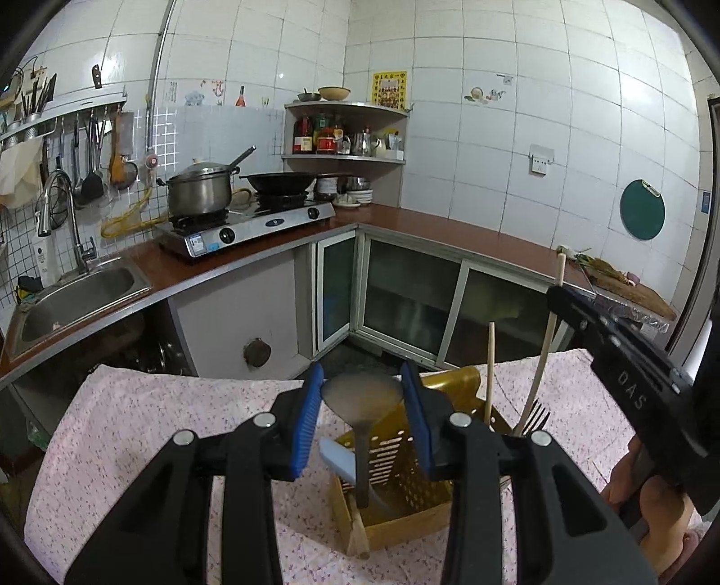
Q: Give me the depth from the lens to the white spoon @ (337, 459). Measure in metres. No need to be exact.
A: 0.16 metres or so.
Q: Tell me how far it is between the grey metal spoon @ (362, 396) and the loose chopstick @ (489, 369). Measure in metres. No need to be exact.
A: About 0.15 metres, straight-line.
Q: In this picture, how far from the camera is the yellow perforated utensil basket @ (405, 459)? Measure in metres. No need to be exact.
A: The camera is 0.22 metres from the yellow perforated utensil basket @ (405, 459).
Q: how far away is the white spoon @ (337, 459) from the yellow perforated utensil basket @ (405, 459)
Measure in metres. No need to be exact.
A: Around 0.09 metres, point to point.
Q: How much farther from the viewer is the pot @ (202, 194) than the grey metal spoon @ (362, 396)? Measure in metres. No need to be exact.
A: 0.65 metres.
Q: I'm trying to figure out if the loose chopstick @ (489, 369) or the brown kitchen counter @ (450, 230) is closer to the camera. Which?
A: The nearer one is the loose chopstick.
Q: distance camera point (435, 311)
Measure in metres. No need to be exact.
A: Somewhere near 1.27 metres.
